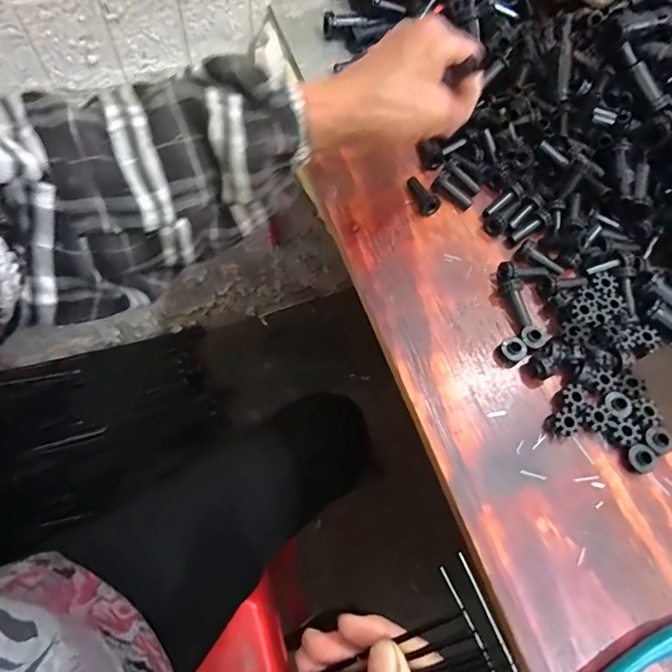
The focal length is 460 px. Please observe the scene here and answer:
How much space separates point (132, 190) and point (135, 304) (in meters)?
0.081

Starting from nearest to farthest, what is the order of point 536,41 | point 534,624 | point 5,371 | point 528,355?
point 534,624, point 528,355, point 536,41, point 5,371

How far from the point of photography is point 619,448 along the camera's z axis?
0.321 meters

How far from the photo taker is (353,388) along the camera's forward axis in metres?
1.149

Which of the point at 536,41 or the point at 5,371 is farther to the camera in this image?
the point at 5,371

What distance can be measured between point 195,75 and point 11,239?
5.97 inches

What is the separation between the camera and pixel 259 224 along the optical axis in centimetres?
30.9

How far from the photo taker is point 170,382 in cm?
101.0

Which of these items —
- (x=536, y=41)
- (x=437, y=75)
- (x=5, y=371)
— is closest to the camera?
(x=437, y=75)

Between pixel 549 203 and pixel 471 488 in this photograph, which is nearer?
pixel 471 488

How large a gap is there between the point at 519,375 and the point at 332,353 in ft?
2.791

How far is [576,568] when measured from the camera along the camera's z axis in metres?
0.287

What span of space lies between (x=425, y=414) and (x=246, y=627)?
34.2 cm

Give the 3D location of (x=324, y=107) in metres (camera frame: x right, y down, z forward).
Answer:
(-0.007, -0.142, 0.286)

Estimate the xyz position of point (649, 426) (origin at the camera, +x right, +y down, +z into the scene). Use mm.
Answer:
(217, 63, 318)

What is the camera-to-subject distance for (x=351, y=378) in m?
1.154

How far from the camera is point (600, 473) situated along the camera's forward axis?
0.313 meters

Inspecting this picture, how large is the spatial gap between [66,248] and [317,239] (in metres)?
0.760

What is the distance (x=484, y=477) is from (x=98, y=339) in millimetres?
1009

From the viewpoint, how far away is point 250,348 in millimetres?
1183

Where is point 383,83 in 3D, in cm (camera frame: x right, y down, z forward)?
(3.0, -16.0, 29.0)

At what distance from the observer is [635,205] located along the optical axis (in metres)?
0.366
